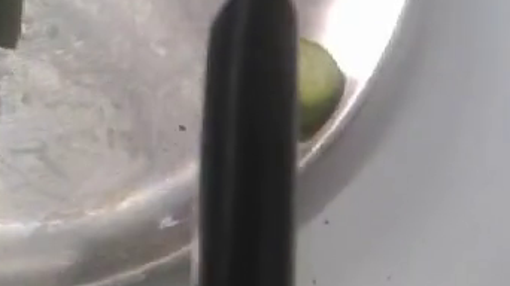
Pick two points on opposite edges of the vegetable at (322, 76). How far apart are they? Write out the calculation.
True size ≈ 2.5 cm
Endpoints: (322, 46), (322, 127)
Size in the image = 127 − 46 = 81 px
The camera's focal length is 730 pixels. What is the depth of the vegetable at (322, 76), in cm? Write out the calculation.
Depth = focal length × true size ÷ size in the image = 730 × 2.5 ÷ 81 = 22.5 cm
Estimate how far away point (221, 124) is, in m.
0.102
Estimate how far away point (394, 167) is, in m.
0.239
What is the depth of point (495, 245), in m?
0.235
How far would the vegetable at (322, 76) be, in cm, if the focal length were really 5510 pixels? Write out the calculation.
Depth = focal length × true size ÷ size in the image = 5510 × 2.5 ÷ 81 = 170.1 cm
